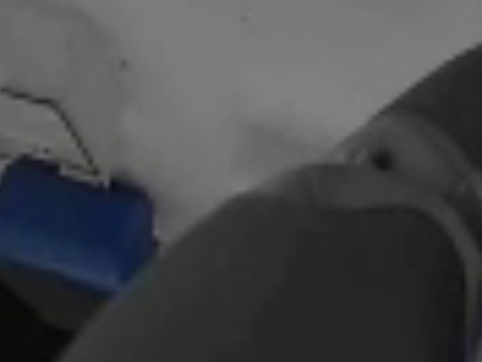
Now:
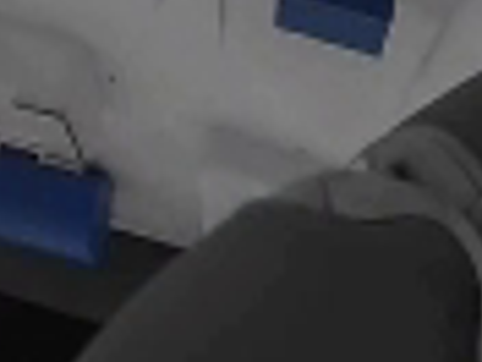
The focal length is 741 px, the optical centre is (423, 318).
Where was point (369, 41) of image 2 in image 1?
out of view
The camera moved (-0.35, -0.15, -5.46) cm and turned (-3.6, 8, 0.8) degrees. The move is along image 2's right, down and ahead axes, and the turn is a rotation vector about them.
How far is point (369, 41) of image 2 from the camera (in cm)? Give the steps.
In image 1: out of view, so can't triangulate
Depth: about 13.2 cm
